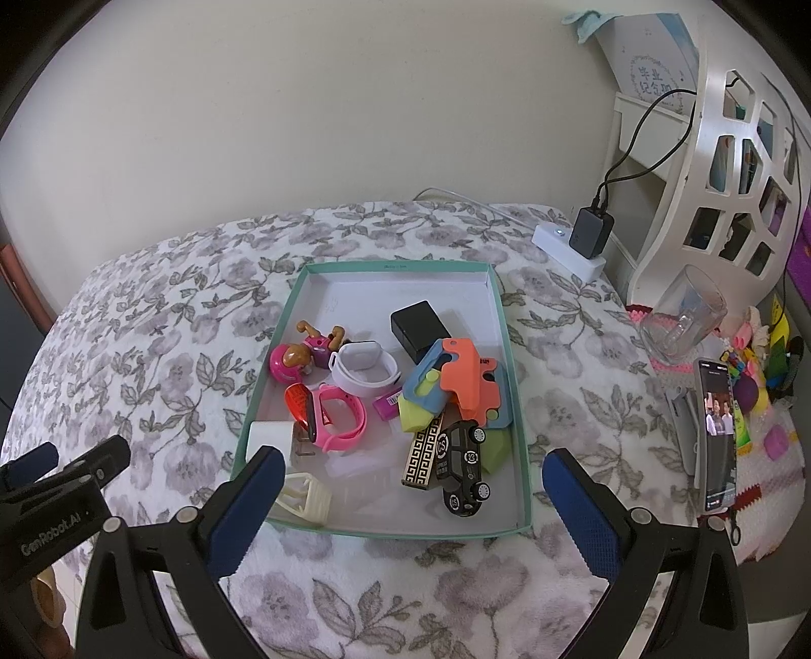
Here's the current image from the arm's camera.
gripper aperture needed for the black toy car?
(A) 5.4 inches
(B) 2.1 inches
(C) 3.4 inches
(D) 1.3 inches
D
